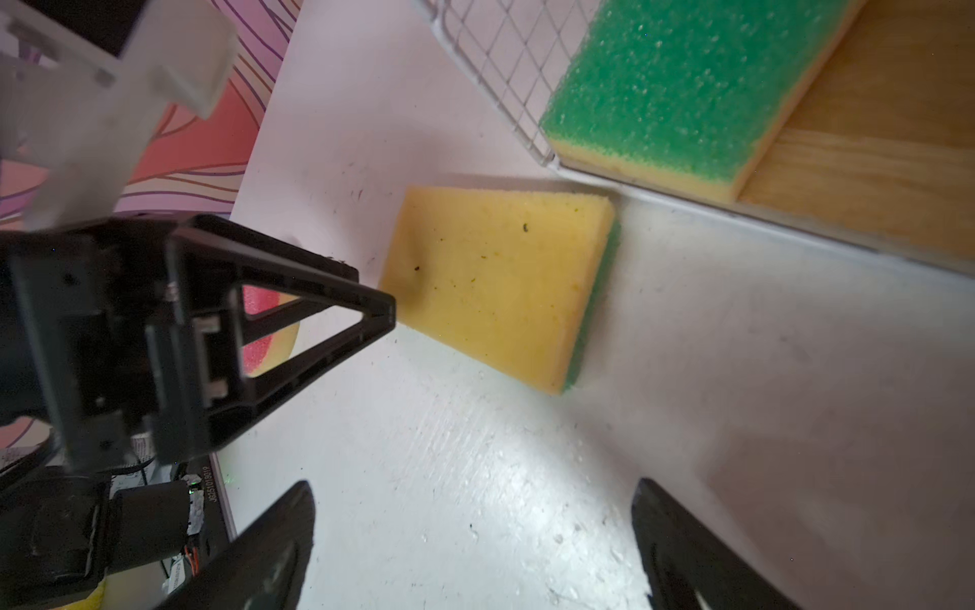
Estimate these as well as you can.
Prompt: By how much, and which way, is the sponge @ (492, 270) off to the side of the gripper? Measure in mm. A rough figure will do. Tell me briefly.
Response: Estimate: 9 millimetres right.

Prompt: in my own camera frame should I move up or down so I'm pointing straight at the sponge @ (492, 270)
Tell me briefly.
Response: Shift up.

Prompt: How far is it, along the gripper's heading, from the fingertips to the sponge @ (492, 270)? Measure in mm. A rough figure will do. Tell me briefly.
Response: Approx. 86 millimetres.

